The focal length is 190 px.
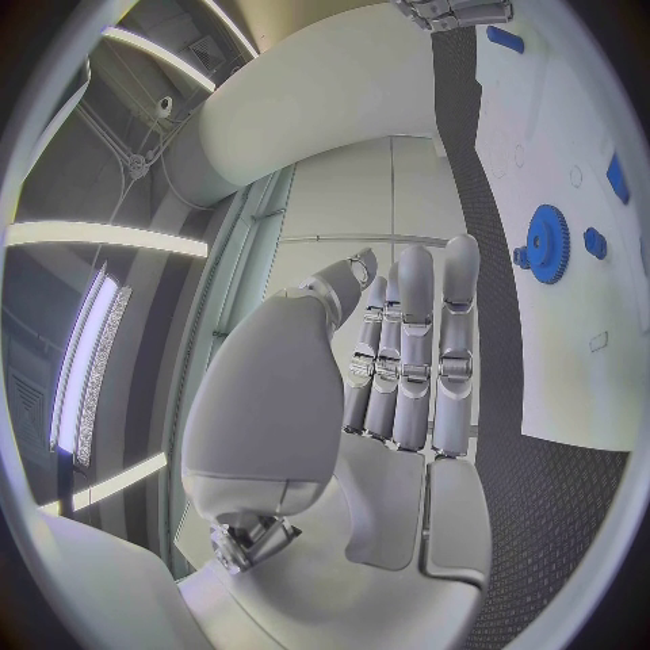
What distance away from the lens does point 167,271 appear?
1276 mm

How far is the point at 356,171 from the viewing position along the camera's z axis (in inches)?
44.59

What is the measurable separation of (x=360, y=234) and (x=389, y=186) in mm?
354

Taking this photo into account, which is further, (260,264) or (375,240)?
(260,264)

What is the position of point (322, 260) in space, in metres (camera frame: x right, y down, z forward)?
(-0.032, -0.318, 1.084)

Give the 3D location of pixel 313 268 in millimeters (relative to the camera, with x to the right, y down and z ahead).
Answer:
(-90, -280, 1095)

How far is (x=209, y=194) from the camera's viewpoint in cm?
135.9

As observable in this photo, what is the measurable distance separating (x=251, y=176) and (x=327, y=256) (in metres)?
0.925

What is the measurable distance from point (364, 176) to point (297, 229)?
22.17 inches

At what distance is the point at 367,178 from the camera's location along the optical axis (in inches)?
42.85

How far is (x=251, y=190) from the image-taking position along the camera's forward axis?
5.991 feet

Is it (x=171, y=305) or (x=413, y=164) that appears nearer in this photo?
(x=413, y=164)

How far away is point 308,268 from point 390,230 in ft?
1.733

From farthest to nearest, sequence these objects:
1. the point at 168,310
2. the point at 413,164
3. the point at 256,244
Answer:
the point at 256,244
the point at 168,310
the point at 413,164

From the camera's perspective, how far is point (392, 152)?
106.4 cm

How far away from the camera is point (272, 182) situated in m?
2.105

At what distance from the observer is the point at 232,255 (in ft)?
5.625

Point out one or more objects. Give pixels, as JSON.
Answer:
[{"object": "gear", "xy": [546, 244]}]
